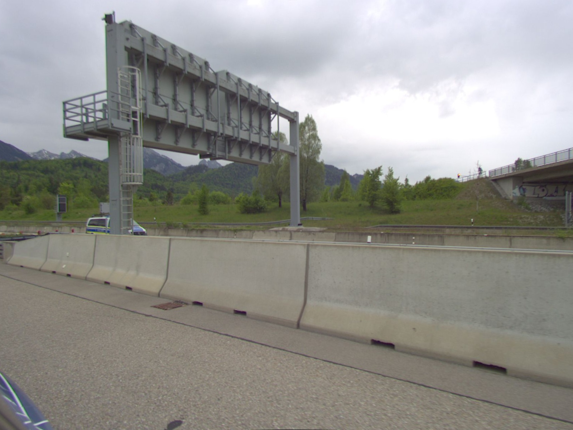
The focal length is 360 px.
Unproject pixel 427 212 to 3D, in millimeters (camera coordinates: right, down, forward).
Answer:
(21125, -319, 52951)

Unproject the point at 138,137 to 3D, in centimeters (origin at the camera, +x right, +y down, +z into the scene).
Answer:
(-567, -289, 1380)

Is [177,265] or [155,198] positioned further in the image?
[155,198]

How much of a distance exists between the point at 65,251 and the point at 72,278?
4.42ft

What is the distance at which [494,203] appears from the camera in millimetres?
53464

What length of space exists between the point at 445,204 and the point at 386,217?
1178 centimetres

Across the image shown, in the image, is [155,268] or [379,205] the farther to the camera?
[379,205]

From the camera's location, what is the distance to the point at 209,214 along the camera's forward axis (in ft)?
216

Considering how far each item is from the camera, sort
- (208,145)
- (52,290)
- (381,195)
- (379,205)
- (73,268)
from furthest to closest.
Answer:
(379,205) → (381,195) → (208,145) → (73,268) → (52,290)

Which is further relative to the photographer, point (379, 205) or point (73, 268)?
point (379, 205)

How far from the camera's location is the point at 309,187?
53.7 meters

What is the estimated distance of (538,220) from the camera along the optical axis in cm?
4156

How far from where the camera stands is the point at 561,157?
41.3 meters

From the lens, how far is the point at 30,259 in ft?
41.5

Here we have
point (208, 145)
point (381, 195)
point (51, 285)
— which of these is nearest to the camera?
point (51, 285)

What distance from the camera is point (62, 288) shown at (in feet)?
27.8

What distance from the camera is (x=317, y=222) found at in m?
47.5

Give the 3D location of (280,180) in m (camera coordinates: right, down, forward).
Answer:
(-1.03, -5.55, 59.83)

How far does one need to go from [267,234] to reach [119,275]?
1934 cm

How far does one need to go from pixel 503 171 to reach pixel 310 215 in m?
31.8

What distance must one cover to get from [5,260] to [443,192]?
59.7 m

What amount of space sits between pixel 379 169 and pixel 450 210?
482 inches

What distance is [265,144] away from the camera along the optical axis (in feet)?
76.8
